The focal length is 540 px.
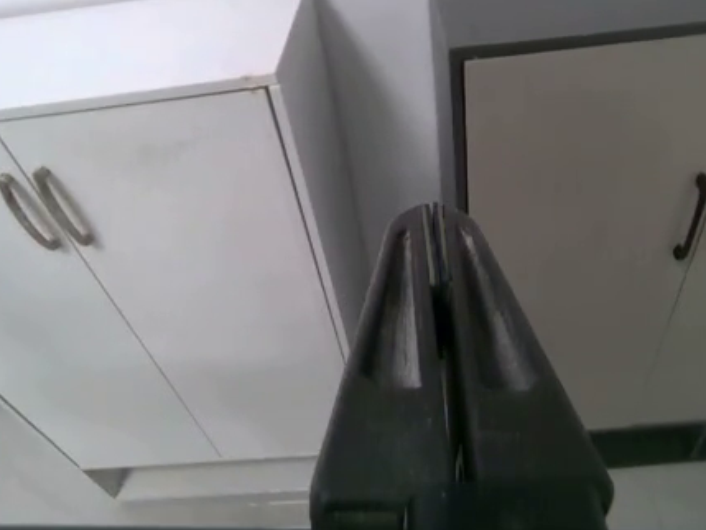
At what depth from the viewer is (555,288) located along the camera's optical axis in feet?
2.47

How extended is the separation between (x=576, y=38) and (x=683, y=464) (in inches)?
36.66

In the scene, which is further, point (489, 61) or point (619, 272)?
point (619, 272)

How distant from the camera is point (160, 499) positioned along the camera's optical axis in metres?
1.10

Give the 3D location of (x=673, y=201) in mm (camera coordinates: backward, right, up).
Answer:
(-643, 405, 80)

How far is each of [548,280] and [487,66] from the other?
34.8 cm

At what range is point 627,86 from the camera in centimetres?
52.7

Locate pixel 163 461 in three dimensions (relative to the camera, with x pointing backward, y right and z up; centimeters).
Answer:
(-112.3, -38.1, -39.8)

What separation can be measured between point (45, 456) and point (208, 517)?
1.326ft

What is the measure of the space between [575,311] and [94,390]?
79.2 cm

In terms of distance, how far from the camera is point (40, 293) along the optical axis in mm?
742

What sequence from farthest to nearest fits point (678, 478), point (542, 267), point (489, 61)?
point (678, 478) → point (542, 267) → point (489, 61)

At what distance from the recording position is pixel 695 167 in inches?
23.87

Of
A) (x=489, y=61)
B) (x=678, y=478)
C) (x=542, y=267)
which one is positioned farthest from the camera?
(x=678, y=478)

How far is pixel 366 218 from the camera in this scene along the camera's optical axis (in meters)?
1.02

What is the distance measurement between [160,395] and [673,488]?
0.97 meters

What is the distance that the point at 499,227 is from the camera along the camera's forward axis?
2.165 feet

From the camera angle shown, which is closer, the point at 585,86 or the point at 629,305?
the point at 585,86

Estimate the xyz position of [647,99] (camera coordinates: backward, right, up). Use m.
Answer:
(-0.539, 0.312, 0.176)

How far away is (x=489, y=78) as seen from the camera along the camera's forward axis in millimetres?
514

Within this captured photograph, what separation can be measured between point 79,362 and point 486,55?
749 mm

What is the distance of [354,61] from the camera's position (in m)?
0.81
